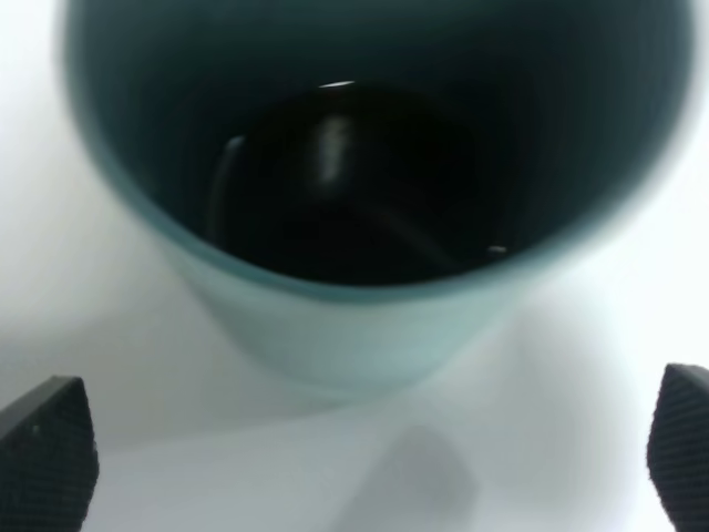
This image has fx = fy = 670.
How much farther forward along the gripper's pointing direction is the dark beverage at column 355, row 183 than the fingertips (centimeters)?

9.3cm

